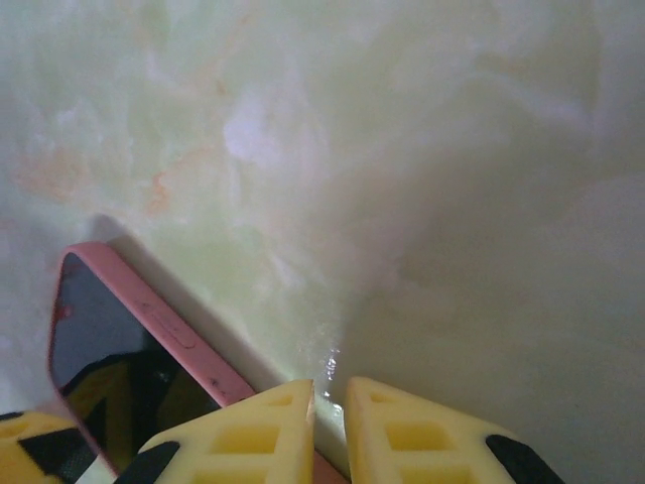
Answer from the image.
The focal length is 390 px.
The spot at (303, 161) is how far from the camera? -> 3.6 inches, roughly.
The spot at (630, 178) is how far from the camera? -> 2.3 inches, roughly.
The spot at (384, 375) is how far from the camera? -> 3.5 inches, roughly.
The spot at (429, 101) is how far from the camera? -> 2.9 inches, roughly.
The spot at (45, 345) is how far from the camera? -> 7.3 inches, roughly.
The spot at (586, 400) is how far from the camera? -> 2.7 inches, roughly.
